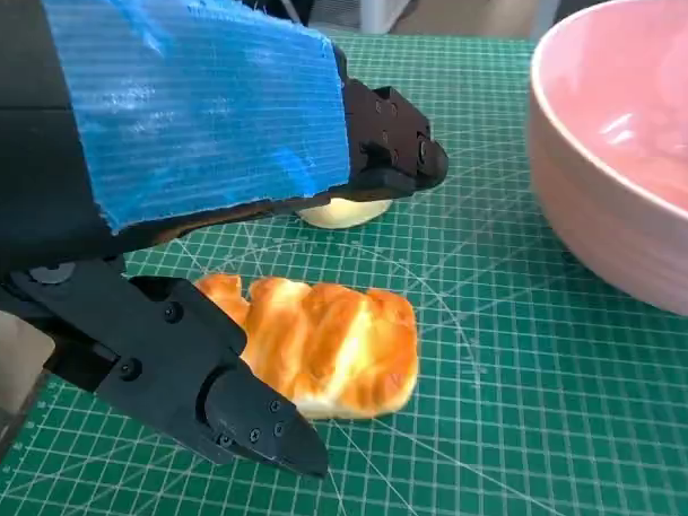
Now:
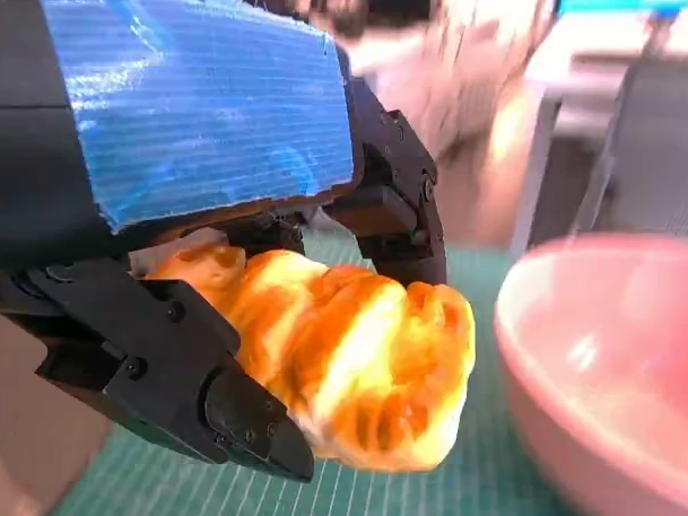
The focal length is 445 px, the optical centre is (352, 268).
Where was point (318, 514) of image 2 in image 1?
hidden
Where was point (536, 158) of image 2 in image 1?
out of view
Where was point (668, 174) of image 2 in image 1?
out of view
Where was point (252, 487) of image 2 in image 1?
hidden
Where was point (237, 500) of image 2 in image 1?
hidden
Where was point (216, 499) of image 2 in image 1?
hidden
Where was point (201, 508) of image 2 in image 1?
hidden
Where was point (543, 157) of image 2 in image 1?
out of view
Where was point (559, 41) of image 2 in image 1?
out of view
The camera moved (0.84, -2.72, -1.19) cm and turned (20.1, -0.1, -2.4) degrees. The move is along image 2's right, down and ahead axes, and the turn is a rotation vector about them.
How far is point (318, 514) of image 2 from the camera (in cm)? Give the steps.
Match in image 1: hidden, so can't triangulate
Estimated depth ≈ 23.3 cm
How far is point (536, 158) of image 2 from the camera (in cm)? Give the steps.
Match in image 1: out of view, so can't triangulate
Estimated depth ≈ 119.6 cm
